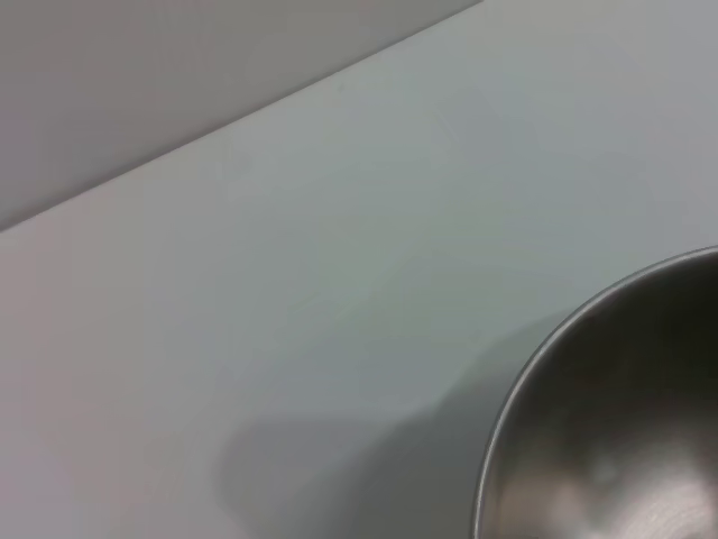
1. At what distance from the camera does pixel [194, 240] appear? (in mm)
Close to 370 mm.
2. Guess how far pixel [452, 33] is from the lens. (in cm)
44.2 cm, roughly.
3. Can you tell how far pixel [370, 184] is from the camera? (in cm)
Pixel [370, 184] sits about 37.9 cm away.
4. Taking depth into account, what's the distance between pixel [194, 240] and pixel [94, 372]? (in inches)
About 3.3 in.
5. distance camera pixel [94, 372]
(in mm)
I'd estimate 331 mm.
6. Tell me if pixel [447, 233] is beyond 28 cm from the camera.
Yes.
